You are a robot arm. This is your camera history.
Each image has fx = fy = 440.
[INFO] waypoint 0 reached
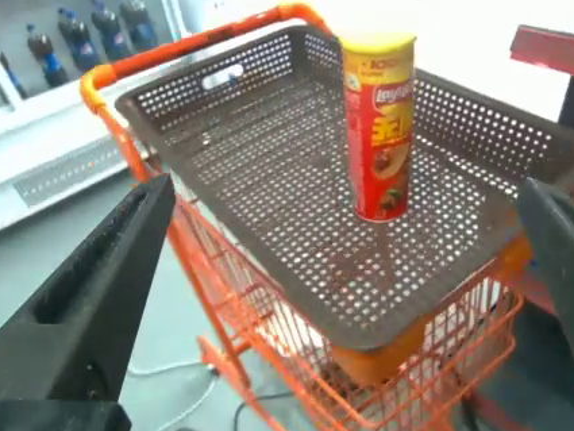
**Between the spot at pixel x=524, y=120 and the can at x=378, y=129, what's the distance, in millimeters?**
189 millimetres

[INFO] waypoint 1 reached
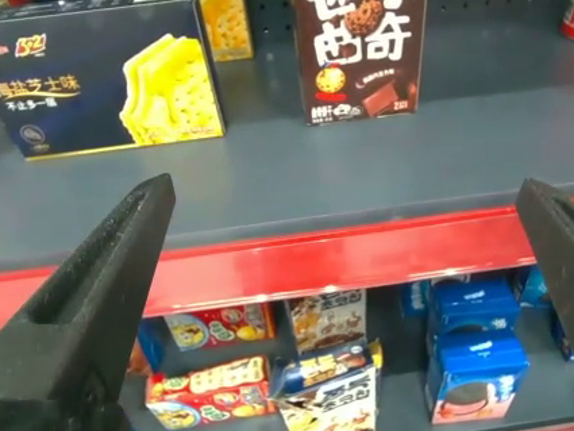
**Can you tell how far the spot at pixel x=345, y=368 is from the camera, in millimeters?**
461 millimetres

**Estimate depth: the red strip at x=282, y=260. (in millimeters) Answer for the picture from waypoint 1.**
256 millimetres

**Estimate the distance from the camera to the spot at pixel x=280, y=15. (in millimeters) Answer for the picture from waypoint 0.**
694 millimetres

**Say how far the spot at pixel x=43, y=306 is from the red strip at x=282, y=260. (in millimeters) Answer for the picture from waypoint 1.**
180 millimetres

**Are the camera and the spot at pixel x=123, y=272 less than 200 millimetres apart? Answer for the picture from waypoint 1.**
yes

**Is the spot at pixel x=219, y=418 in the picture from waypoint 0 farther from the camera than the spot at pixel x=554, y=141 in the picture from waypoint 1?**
yes

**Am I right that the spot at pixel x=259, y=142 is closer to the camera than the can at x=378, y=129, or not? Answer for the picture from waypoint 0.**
no

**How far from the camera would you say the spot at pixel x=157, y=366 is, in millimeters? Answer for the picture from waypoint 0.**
1243 millimetres

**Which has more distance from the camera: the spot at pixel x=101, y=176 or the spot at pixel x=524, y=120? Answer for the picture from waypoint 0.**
the spot at pixel x=101, y=176

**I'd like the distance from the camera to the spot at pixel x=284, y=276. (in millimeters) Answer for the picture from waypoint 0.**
402 millimetres

